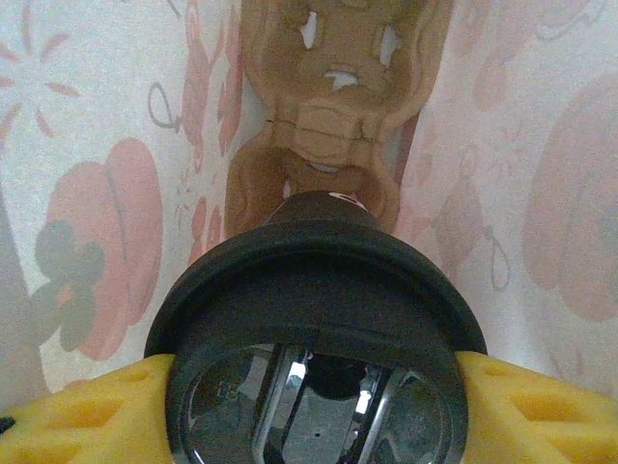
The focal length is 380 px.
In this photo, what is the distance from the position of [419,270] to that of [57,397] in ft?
0.25

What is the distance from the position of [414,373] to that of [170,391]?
0.05m

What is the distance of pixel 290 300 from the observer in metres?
0.07

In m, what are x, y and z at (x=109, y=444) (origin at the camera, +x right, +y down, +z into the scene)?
(-0.033, 0.034, 0.061)

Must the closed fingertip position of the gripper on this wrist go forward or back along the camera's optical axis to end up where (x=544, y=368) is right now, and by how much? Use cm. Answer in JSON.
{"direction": "forward", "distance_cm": 2.1}

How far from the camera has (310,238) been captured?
78 mm

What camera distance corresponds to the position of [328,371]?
0.243 feet

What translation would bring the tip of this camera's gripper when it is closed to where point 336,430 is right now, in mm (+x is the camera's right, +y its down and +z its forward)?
(4, 6, -15)

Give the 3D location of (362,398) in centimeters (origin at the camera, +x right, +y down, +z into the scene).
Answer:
(1.1, 3.4, 7.6)

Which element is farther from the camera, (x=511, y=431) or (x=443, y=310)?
(x=443, y=310)

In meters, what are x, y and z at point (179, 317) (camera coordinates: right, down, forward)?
(-0.029, 0.019, 0.082)

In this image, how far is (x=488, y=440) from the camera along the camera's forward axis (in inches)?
2.90

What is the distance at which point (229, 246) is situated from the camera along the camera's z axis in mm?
80

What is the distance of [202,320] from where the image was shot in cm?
7.6

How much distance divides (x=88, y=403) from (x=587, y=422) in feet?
0.29

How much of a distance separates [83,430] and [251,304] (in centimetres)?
3.4

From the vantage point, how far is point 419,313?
0.257 feet

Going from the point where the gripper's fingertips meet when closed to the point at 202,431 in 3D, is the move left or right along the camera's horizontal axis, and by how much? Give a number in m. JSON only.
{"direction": "left", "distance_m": 0.023}

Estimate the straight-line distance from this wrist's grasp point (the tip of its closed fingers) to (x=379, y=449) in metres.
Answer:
0.02

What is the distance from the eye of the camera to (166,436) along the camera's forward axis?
0.277ft

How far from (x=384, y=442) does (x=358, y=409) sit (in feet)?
0.04

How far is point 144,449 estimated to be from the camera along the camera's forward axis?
7.3 cm

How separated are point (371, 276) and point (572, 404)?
0.04m
